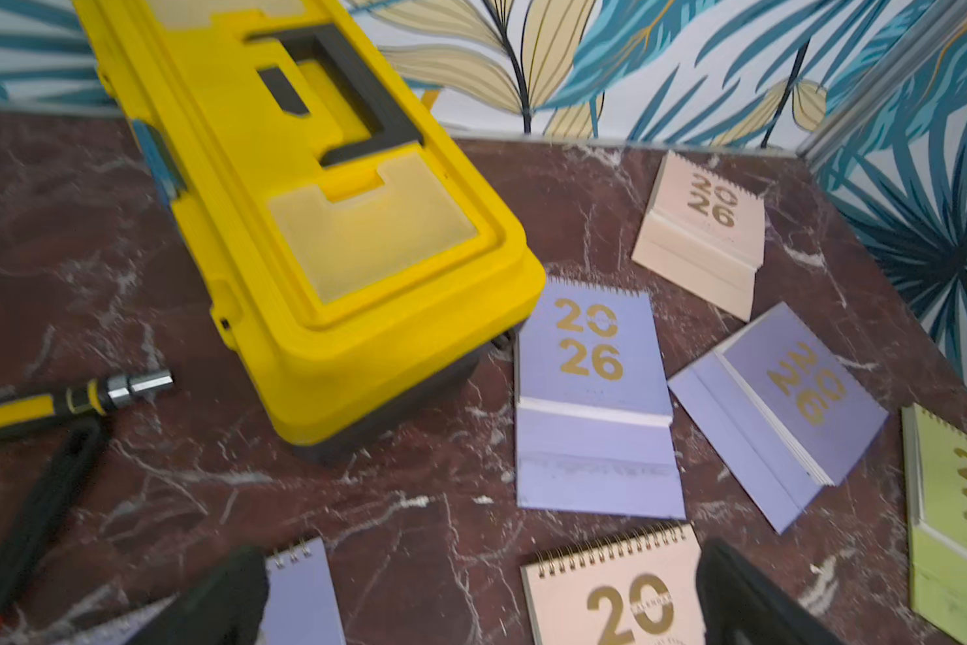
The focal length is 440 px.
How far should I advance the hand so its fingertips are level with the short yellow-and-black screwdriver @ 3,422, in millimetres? Approx. 158 millimetres.
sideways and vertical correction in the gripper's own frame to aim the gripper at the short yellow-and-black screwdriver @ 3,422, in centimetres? 30.6 centimetres to the left, then 10.1 centimetres down.
